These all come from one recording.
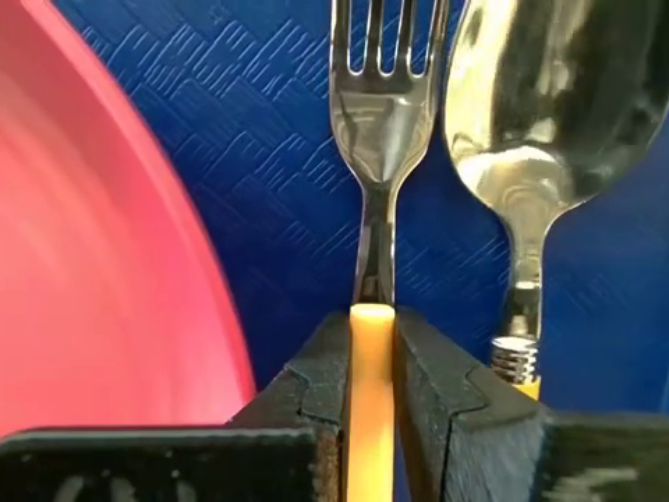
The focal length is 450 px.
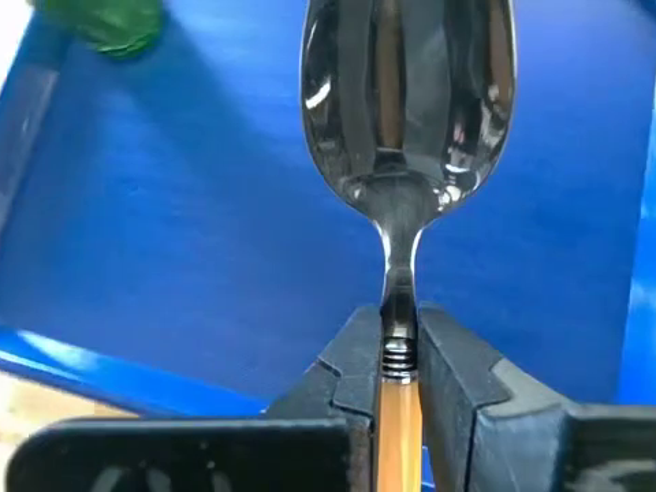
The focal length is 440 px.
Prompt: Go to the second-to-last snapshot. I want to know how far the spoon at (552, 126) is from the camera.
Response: ~9.3 cm

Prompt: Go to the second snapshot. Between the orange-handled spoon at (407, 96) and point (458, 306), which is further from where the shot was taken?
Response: point (458, 306)

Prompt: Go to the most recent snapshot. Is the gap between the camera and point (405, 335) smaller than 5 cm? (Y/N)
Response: N

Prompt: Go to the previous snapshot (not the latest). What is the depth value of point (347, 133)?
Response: ~9.8 cm

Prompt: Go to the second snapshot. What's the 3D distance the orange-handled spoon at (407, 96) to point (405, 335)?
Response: ~5.0 cm

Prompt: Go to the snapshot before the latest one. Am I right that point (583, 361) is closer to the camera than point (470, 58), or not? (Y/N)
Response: N

